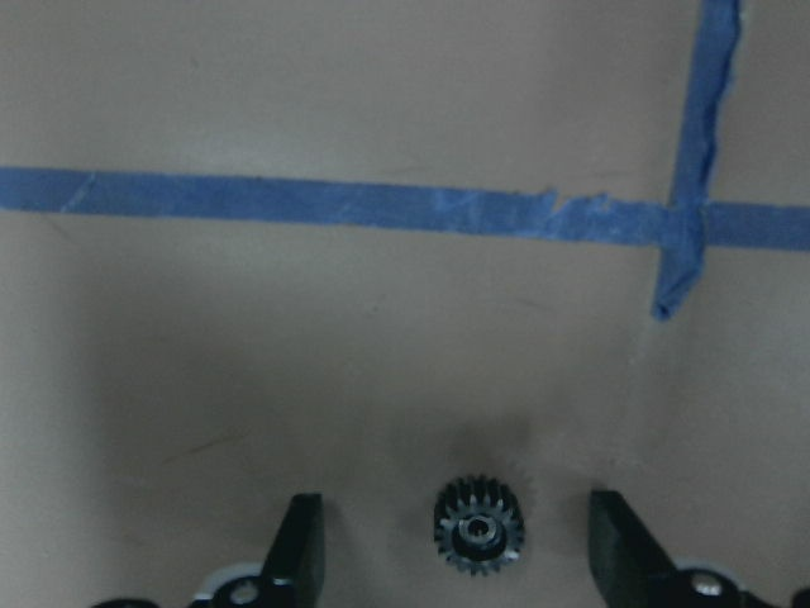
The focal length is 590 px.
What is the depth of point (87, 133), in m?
0.134
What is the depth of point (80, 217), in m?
0.138
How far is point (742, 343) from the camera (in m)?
0.138
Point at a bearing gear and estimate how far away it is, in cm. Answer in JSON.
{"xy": [476, 516], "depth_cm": 14.2}
